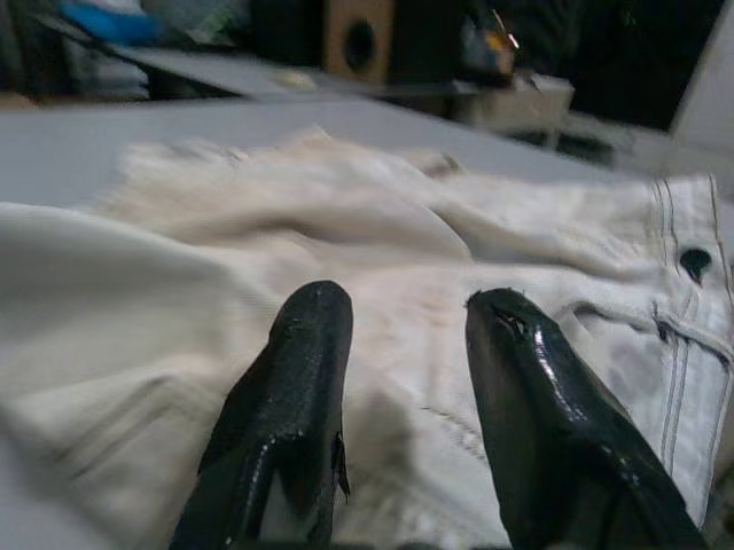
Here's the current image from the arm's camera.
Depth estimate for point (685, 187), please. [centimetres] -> 34.6 centimetres
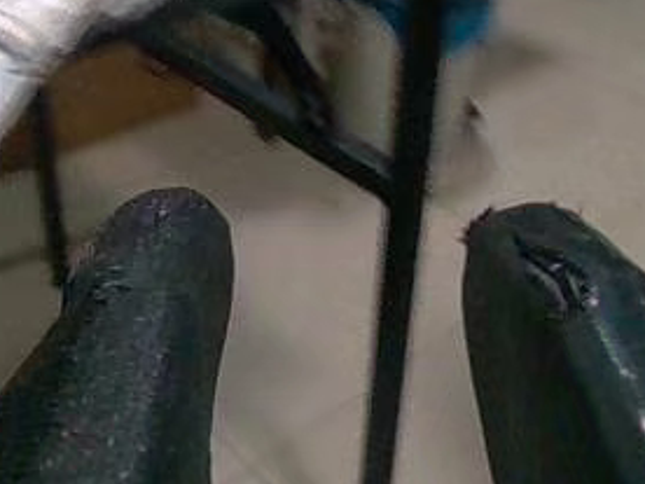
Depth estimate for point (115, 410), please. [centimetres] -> 6.4 centimetres
